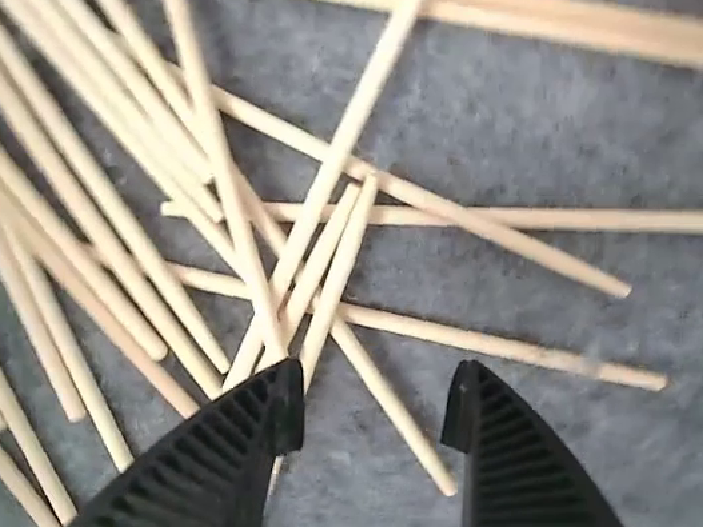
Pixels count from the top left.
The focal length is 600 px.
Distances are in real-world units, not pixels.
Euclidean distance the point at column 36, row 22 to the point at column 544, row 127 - 5.7 in.
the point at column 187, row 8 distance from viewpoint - 6.8 in.
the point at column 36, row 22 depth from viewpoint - 6.7 in.
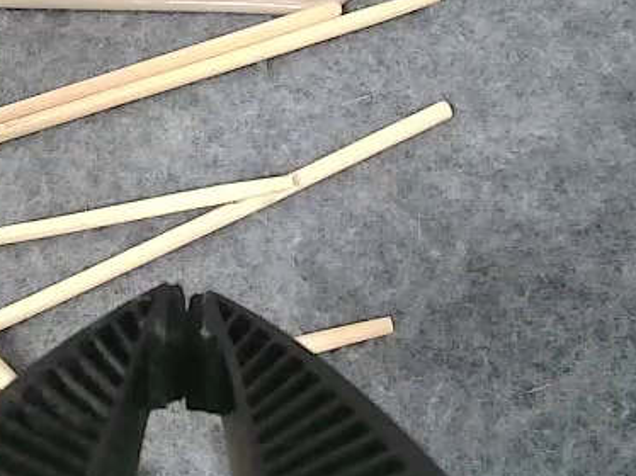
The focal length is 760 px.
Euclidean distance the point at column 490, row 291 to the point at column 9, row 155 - 6.0 in.
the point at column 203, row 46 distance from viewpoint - 9.3 in.
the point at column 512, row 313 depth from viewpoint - 8.3 in.
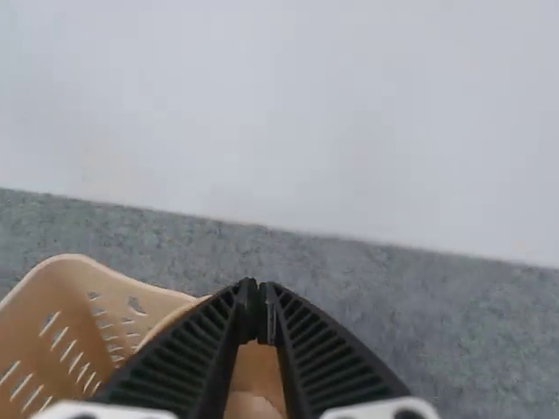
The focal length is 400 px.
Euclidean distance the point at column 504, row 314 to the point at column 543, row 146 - 6.4 in.
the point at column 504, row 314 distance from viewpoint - 15.4 in.
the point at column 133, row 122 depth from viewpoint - 14.3 in.
